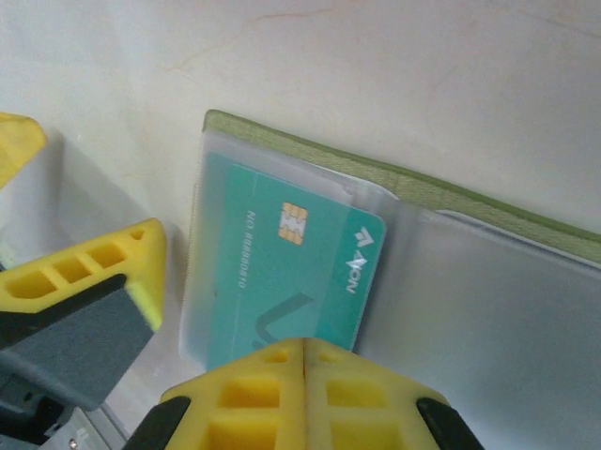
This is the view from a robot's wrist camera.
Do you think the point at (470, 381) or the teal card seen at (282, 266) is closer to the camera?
point at (470, 381)
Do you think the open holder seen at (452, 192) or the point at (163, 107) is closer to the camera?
open holder seen at (452, 192)
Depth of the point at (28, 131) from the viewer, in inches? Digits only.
7.1
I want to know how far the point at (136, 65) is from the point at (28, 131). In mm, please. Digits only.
78
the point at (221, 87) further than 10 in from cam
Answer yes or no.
No.
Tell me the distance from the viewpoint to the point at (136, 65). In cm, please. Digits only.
14.9
